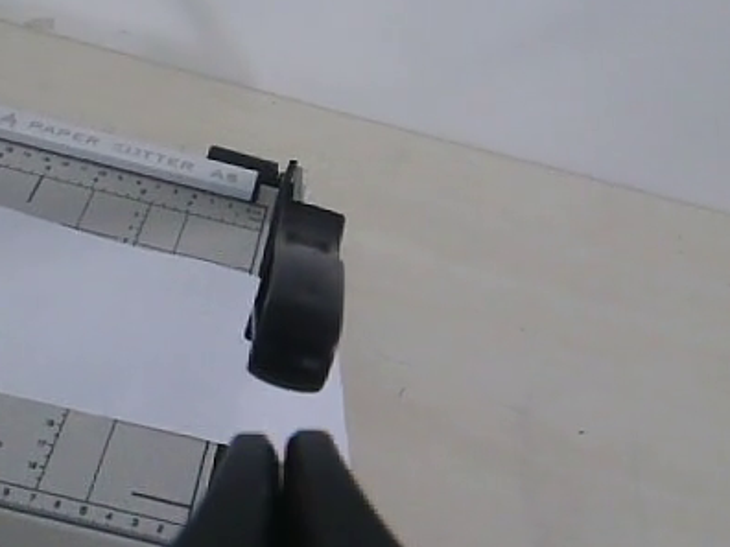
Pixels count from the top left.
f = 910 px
Operator: From where the camera is, is point x=365, y=107 the more distant one compared to the paper at x=52, y=321? Reply YES or NO.
Robot: YES
Operator: From where the camera is, is the blade at x=299, y=295 the more distant one compared to point x=452, y=382? Reply YES or NO.
Robot: NO
Operator: From where the camera is, is point x=513, y=225 the more distant one compared to point x=142, y=533? Reply YES or NO.
Robot: YES
Operator: Where along the depth axis is point x=465, y=72, counting from the camera? I need it in cm.
Robot: 59.4
Operator: How far away does point x=13, y=4 sit from the point where this was shot? I need it in cm.
Robot: 59.8
Operator: Depth estimate for point x=78, y=19, please. I need it in cm.
Robot: 59.9
Operator: Estimate the distance that separates the paper at x=52, y=321 and the blade at x=299, y=295. I need it in cm.
Robot: 23.1
